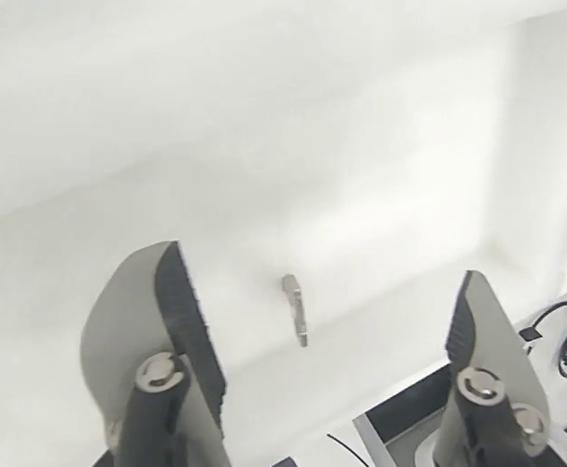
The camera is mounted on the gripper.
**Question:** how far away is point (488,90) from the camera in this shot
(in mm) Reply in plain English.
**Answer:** The range from the camera to point (488,90) is 156 millimeters.

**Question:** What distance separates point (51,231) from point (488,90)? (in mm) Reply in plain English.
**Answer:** The Euclidean distance from point (51,231) to point (488,90) measures 154 millimeters.

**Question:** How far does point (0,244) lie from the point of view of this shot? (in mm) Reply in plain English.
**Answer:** Point (0,244) is at a depth of 124 millimeters.

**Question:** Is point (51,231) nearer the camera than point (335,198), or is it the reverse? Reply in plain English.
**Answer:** Looking at point (51,231) and point (335,198), the camera sits closer to point (51,231).

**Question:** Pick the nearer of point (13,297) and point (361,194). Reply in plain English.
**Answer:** Weighing point (13,297) against point (361,194) for camera distance, the nearer is point (13,297).

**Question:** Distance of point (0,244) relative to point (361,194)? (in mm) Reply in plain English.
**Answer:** The Euclidean distance from point (361,194) to point (0,244) measures 114 millimeters.

